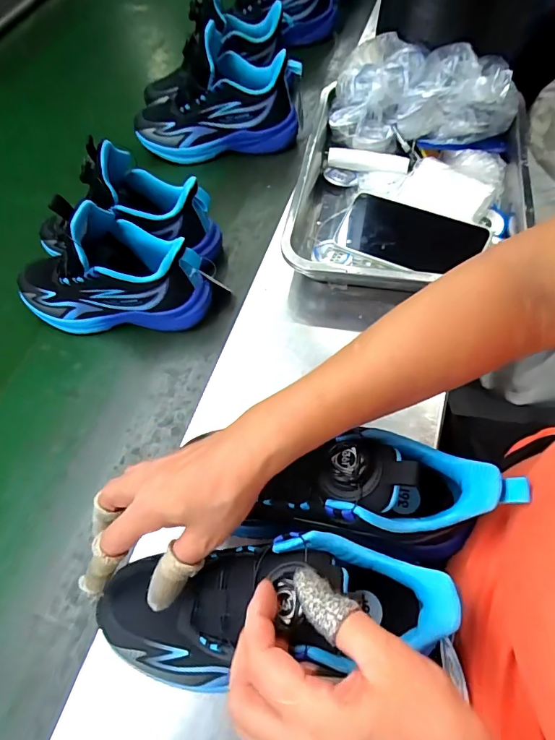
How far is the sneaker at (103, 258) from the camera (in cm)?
48.3
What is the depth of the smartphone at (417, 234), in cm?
48.0
